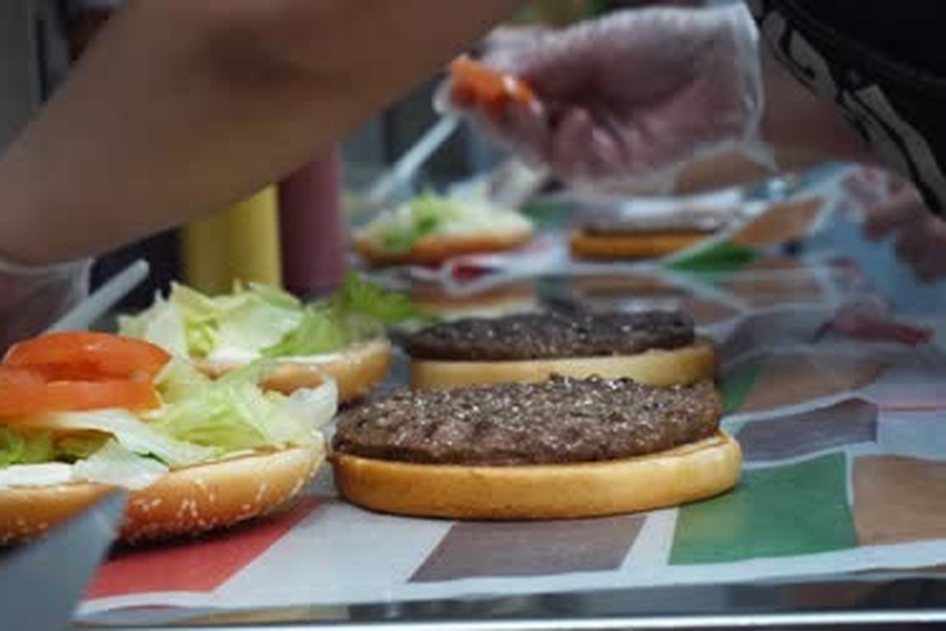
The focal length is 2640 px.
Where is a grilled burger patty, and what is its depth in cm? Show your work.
Location: (531, 420)
Edge pixels: (339, 430), (717, 415)
Span in the image = √((717 − 339)² + (430 − 415)²) = 378 px
Actual span ≈ 11.4 cm
Depth = focal length × actual span ÷ span in the image = 2640 × 11.4 ÷ 378 = 79.6 cm
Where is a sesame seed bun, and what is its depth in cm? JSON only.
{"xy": [142, 506], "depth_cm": 73.5}
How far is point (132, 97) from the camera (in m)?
0.784
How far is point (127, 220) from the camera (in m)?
0.838
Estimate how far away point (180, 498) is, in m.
0.741
